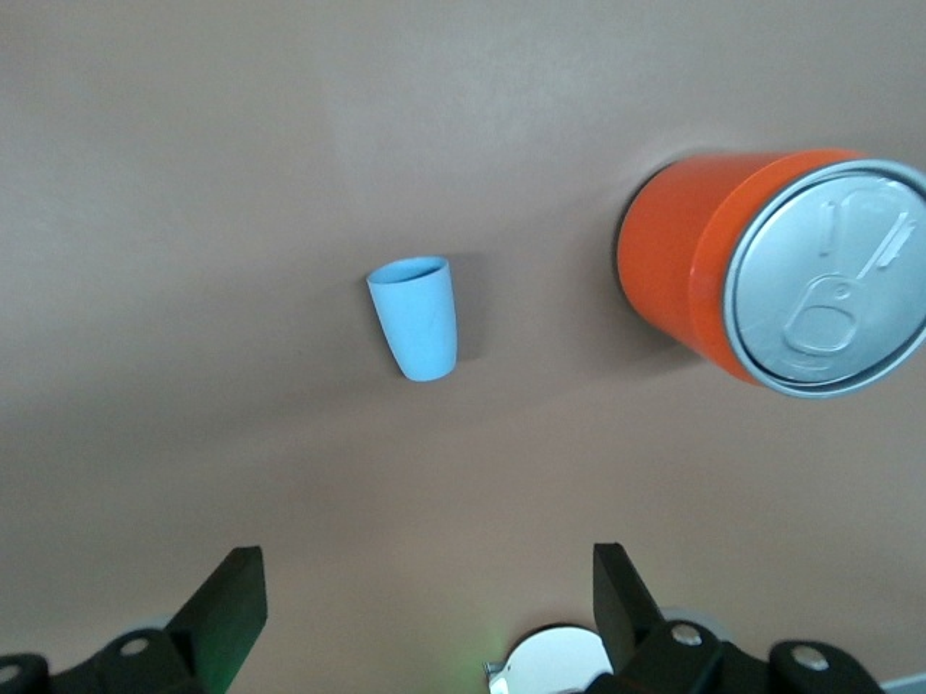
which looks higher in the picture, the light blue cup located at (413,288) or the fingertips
the light blue cup located at (413,288)
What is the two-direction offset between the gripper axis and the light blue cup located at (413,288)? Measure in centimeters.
3.4 to the left, 7.4 up
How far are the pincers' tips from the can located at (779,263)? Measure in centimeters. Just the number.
33.1
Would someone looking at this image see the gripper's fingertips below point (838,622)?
no
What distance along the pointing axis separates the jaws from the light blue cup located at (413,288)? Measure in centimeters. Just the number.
35.0
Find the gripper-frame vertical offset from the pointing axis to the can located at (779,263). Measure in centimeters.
9.2 up
